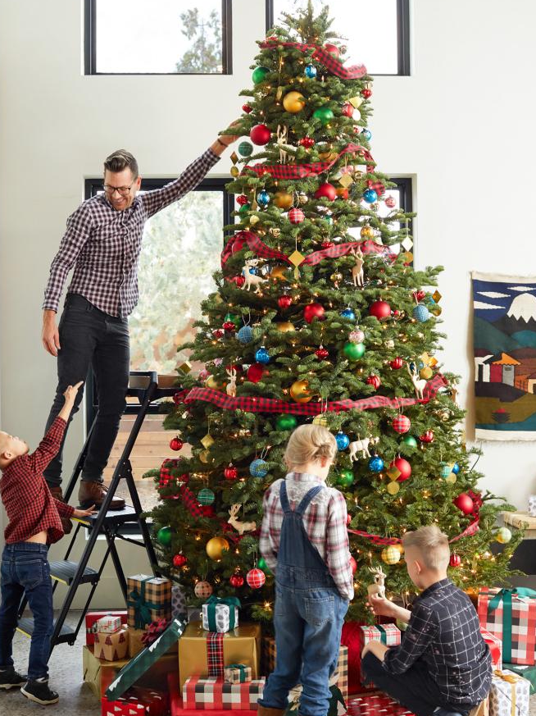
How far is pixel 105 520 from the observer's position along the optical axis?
3.68 metres

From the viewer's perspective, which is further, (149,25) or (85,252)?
(149,25)

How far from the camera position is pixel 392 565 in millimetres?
3285

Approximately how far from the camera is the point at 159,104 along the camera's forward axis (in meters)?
4.70

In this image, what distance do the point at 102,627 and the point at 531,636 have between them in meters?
1.76

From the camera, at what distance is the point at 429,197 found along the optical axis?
15.8ft

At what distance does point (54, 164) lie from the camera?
4.69m

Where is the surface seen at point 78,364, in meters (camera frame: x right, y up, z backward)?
(-0.87, -0.03, -3.84)

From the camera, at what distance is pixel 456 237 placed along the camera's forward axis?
4.83 m

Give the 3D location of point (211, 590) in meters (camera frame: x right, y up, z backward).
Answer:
(-0.23, -0.94, -3.37)

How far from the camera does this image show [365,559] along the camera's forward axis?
128 inches

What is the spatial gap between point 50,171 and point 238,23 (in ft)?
4.45

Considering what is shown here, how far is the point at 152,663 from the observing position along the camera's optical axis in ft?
10.3

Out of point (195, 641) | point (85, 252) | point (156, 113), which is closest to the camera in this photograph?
point (195, 641)

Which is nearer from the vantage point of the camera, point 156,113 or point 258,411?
point 258,411

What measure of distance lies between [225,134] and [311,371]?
3.86 feet

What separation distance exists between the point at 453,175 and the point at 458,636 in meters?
2.85

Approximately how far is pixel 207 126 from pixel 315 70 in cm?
126

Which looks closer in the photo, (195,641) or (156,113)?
(195,641)

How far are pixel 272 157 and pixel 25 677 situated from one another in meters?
2.47

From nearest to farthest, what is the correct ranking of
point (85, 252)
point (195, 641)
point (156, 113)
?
point (195, 641)
point (85, 252)
point (156, 113)

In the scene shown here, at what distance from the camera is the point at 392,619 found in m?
3.42

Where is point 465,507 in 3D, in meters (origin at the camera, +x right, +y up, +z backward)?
(0.81, -0.61, -3.42)
